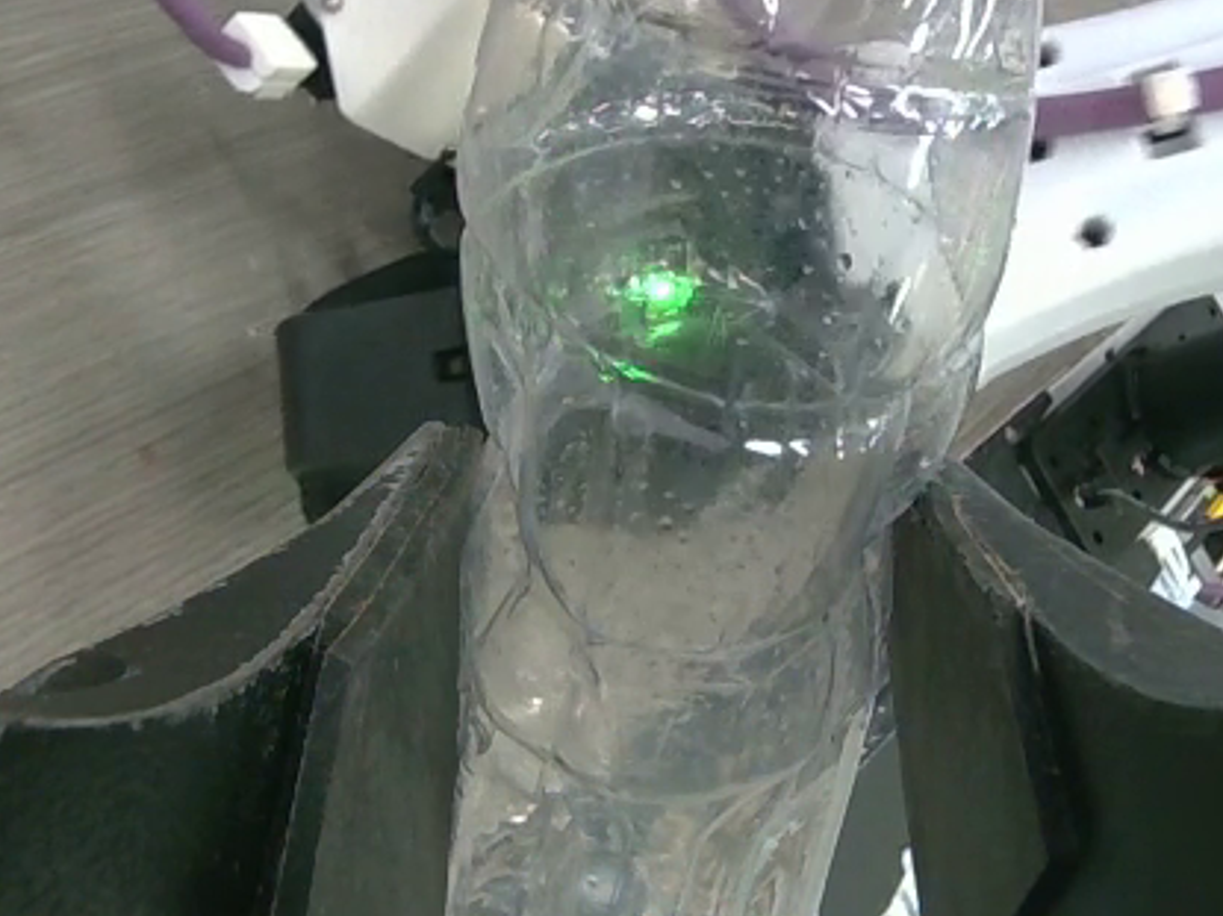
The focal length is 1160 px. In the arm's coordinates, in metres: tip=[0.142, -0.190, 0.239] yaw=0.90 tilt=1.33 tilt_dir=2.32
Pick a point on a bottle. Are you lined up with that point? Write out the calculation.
Bottle: pixel (747, 136)
Going straight down, the gripper lands at: (680, 460)
Gap right in the picture ≈ -0.021 m, after correcting for the viewing angle (in raw pixels, the point is right of the landing spot)
Gap up in the picture ≈ 0.017 m
Picture right, in the arm's axes = (cos(yaw), sin(yaw)) = (cos(0.90), sin(0.90)) = (0.622, 0.783)
Picture up, in the arm's axes = (-sin(yaw), cos(yaw)) = (-0.783, 0.622)
Move = gap right × picture right + gap up × picture up = -0.021 × (0.622, 0.783) + 0.017 × (-0.783, 0.622) = (-0.026, -0.006) m
Target = tip + move = (0.142, -0.190) + (-0.026, -0.006) = (0.116, -0.196) m
Distance to move = √((-0.026)² + (-0.006)²) = 0.027 m
Lined up (within 0.02 m)? 0.027 ≥ 0.02, so no
